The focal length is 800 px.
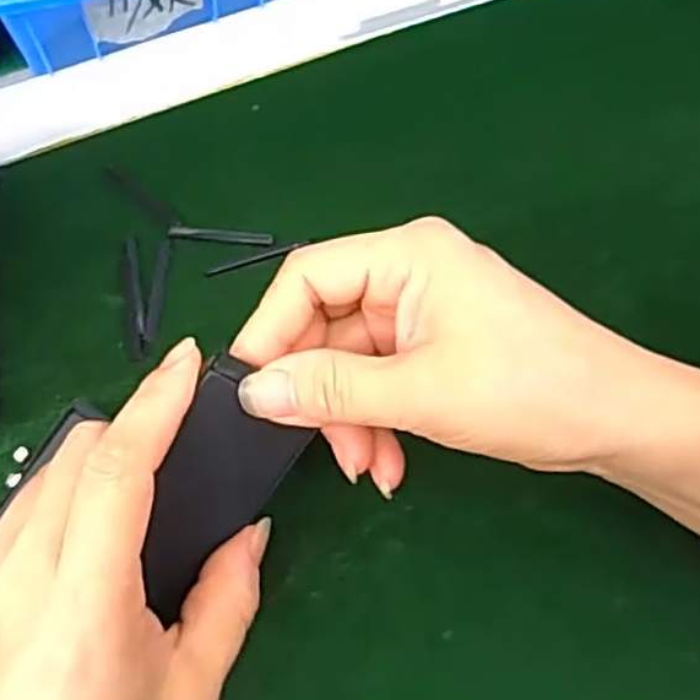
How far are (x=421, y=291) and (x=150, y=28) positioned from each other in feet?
0.682

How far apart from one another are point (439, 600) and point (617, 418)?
108 mm

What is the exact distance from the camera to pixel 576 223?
0.343 m

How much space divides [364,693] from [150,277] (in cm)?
16.7

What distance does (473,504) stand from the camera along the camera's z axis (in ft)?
1.019

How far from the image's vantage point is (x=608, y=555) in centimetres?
30.8

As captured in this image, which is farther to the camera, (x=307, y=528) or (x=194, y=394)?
(x=307, y=528)

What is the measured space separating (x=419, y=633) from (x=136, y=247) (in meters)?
0.178

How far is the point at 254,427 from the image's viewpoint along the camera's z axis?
0.249 meters

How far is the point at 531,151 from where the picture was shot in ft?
1.162

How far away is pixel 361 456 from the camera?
25.9 centimetres

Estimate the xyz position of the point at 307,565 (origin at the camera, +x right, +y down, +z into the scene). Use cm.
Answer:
(-1.7, 7.3, 29.9)

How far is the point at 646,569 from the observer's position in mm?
307

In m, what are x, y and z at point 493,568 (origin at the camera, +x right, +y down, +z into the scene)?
(0.049, 0.074, 0.307)

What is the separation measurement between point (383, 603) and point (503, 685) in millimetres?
46

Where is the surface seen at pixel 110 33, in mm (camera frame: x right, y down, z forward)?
(-108, -143, 335)

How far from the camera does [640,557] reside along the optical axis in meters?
0.308

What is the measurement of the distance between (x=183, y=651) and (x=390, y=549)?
90 mm

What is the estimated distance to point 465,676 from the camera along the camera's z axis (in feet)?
0.975
